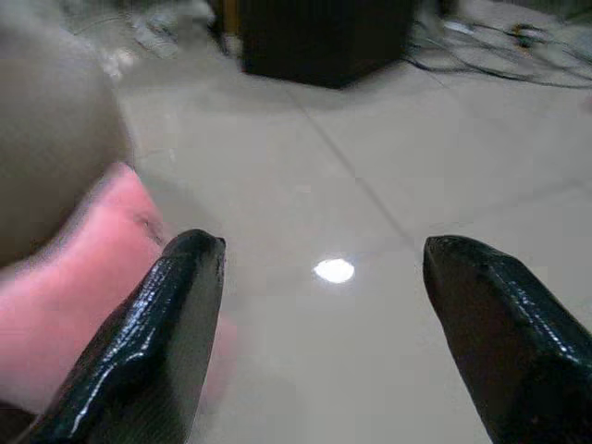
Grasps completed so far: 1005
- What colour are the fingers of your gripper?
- My gripper fingers are black.
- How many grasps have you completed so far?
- 1005 grasps
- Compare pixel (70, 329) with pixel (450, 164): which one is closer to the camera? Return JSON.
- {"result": "pixel (70, 329)"}
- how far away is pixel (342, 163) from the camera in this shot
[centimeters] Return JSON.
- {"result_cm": 97.0}
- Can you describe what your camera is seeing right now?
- I see my two gripper fingers over a shiny tiled floor, with a blurry soft-looking item on the left and a dark boxy object and cables in the background.
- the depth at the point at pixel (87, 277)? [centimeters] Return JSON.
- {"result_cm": 37.1}
